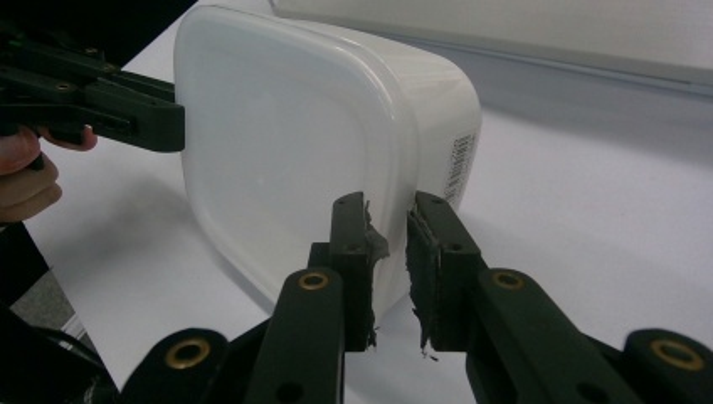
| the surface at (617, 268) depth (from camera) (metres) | 0.157 |
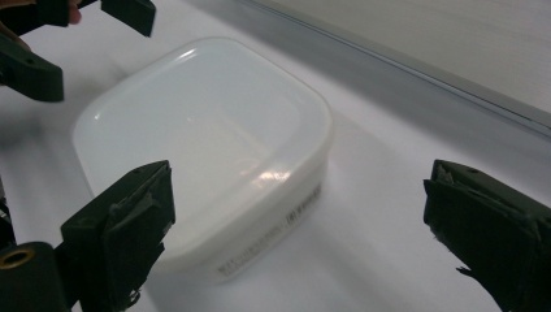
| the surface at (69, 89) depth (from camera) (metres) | 0.288 |
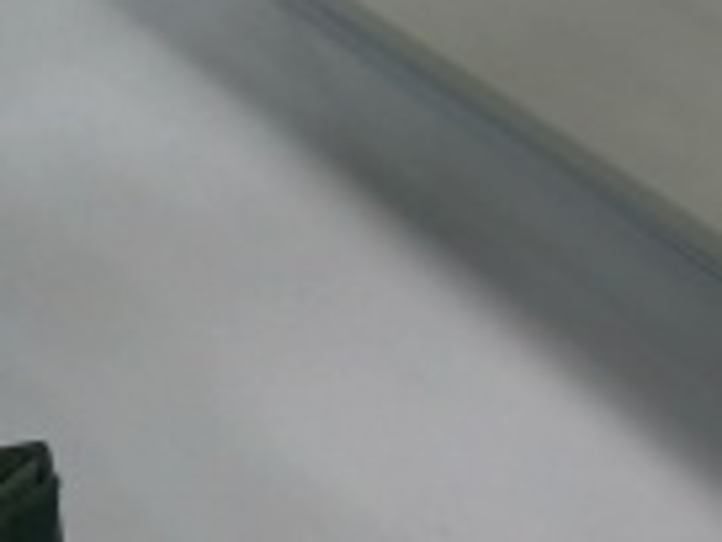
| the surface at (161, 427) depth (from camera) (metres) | 0.261 |
